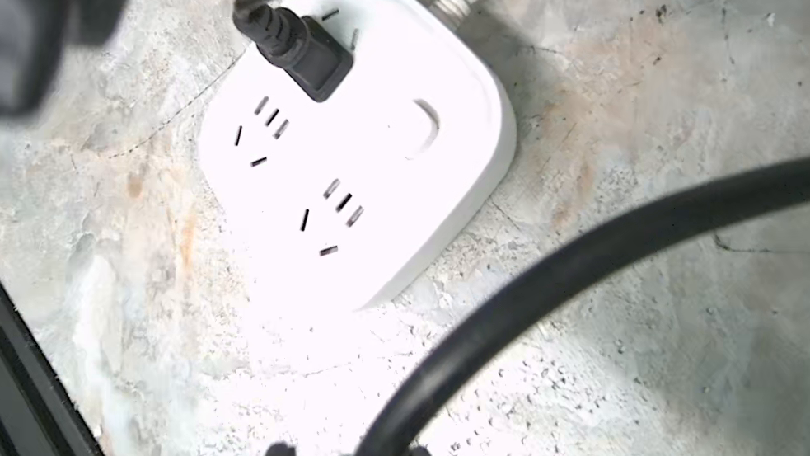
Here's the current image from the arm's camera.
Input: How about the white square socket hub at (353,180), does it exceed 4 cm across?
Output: Yes
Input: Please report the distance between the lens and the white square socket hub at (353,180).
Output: ~18.5 cm
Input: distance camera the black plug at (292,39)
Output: ~17.3 cm
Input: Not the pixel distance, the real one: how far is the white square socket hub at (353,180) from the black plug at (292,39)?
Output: ~4.7 cm
